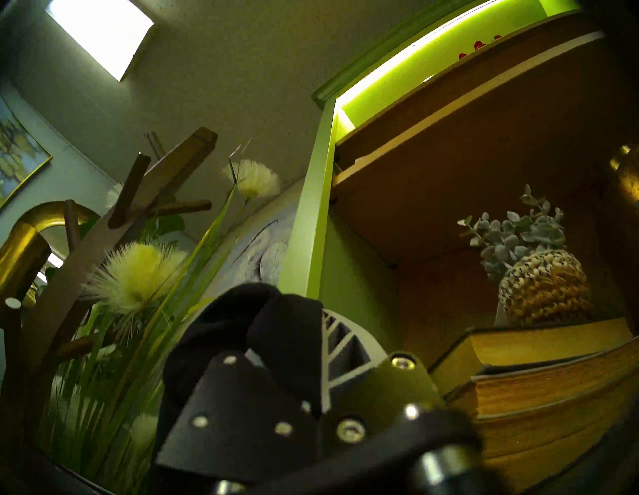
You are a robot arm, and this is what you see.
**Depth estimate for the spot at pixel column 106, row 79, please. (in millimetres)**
1046 mm

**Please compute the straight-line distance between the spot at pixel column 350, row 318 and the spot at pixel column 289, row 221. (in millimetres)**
763 mm

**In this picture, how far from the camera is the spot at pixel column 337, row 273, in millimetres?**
352 mm

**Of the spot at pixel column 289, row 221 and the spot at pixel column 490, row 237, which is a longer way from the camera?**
The spot at pixel column 289, row 221

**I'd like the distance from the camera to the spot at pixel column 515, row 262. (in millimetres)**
240 mm

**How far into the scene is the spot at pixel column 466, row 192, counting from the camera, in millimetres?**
377 mm

